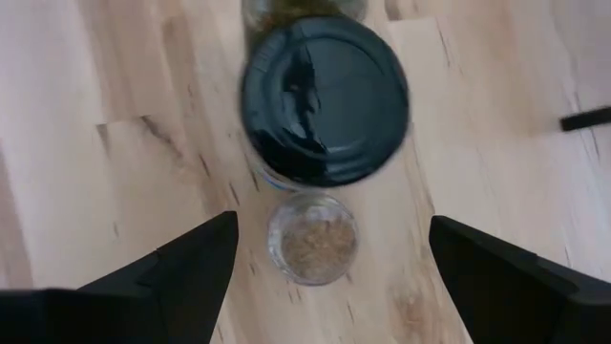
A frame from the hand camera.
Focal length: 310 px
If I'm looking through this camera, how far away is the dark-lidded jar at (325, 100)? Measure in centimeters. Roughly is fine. The camera is separated from the dark-lidded jar at (325, 100) by 8 centimeters.
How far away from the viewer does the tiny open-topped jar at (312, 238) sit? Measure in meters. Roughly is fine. Along the camera's viewing axis, the tiny open-topped jar at (312, 238) is 0.12 meters out.
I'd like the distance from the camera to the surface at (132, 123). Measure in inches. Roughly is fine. The camera is separated from the surface at (132, 123) by 7 inches.
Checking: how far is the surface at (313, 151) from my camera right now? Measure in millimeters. Along the camera's viewing axis, the surface at (313, 151) is 75 millimeters out.
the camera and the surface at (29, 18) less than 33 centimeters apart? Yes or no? yes
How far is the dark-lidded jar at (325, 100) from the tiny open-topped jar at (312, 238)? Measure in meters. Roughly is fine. The tiny open-topped jar at (312, 238) lies at a distance from the dark-lidded jar at (325, 100) of about 0.06 meters.
